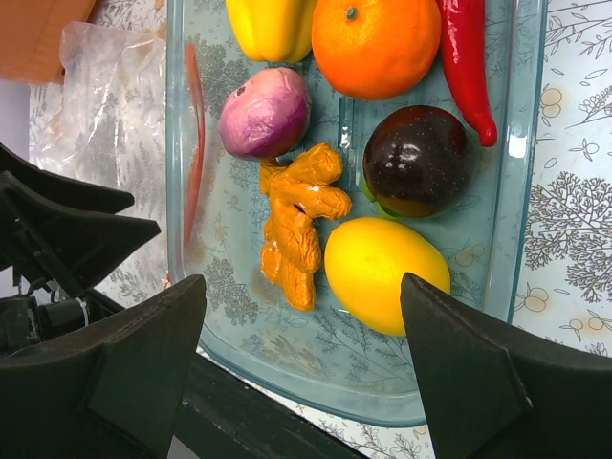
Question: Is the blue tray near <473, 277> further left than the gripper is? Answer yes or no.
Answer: No

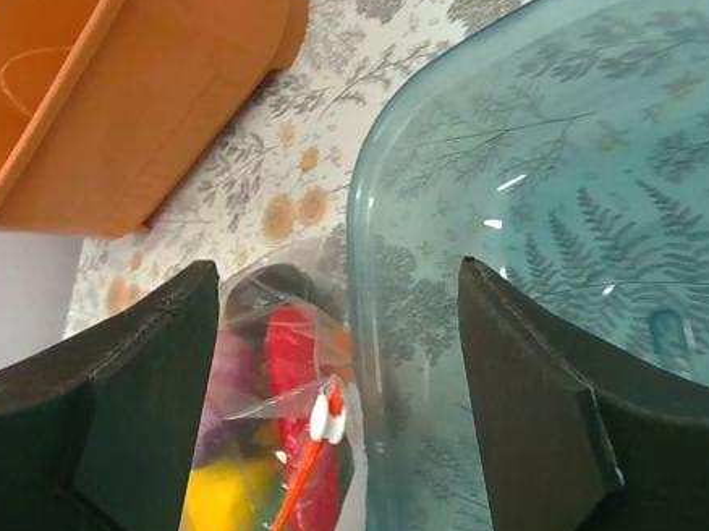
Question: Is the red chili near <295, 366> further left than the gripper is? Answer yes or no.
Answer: Yes

